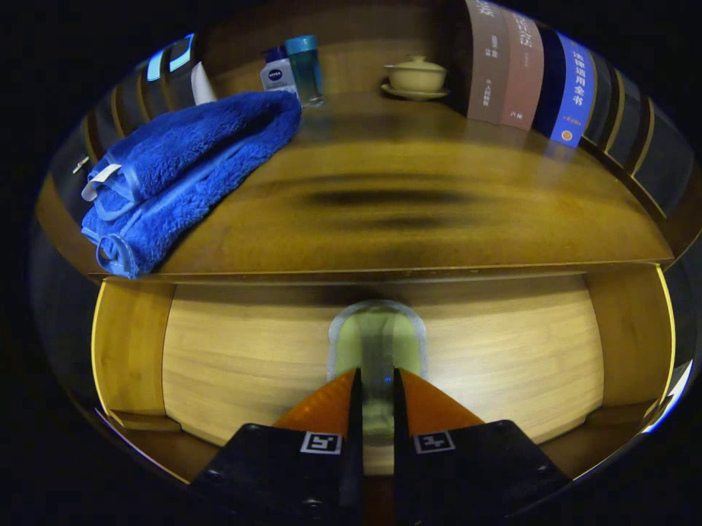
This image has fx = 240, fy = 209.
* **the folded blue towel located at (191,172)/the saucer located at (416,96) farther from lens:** saucer
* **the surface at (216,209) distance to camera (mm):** 130
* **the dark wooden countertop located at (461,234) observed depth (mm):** 96
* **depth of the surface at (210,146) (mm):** 112
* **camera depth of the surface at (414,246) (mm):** 95
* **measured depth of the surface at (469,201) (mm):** 107
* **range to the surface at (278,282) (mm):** 101
